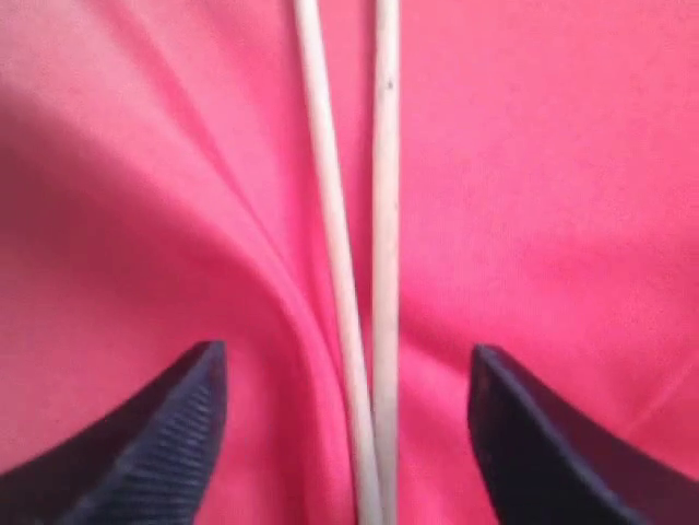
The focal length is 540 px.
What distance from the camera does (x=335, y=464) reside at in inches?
5.83

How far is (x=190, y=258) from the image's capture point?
0.151 m

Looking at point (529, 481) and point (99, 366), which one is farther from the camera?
point (99, 366)

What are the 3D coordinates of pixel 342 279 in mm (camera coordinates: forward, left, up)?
(143, 1, -11)

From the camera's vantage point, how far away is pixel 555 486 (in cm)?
7.7

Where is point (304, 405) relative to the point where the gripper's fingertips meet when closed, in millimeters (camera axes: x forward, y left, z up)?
(30, 14, -15)

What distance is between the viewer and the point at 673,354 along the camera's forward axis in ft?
0.469

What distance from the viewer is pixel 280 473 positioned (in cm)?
15.6

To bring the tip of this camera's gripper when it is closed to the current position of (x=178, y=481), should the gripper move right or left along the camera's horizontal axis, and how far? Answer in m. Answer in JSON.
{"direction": "left", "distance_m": 0.030}

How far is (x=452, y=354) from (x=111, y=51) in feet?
0.402

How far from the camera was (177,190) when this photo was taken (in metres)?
0.147

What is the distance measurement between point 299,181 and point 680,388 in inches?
4.54

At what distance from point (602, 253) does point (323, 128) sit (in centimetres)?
8.0

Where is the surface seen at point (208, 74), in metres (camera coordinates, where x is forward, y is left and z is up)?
(0.143, 0.037, 0.043)

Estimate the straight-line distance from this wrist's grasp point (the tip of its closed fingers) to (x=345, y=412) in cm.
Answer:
3.3

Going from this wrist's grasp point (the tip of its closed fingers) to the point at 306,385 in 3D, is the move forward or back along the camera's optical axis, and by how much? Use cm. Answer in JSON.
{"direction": "forward", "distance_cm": 2.9}

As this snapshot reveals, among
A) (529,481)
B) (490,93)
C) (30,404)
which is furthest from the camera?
(30,404)

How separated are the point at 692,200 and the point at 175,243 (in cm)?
13.7

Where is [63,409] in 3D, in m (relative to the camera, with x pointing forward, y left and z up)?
(0.161, 0.084, -0.051)

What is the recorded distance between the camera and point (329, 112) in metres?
0.142

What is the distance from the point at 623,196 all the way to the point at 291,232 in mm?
88

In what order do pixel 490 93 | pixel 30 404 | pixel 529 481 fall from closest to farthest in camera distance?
pixel 529 481, pixel 490 93, pixel 30 404

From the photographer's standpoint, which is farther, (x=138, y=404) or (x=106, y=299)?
(x=106, y=299)

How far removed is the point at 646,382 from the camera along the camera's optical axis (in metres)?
0.145

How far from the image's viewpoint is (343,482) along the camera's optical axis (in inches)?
5.83

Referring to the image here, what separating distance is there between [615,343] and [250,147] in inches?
4.37
